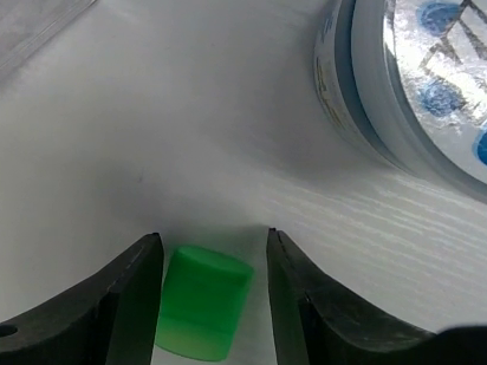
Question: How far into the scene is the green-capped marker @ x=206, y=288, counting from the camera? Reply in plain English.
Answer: I'd say 14.2 cm.

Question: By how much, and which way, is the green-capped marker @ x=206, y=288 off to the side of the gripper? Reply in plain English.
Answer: I'd say 0.2 cm to the left.

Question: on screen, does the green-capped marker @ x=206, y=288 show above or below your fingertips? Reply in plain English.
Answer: In the photo, the green-capped marker @ x=206, y=288 is below the fingertips.

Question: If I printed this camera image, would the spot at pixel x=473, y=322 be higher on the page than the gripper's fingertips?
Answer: No.

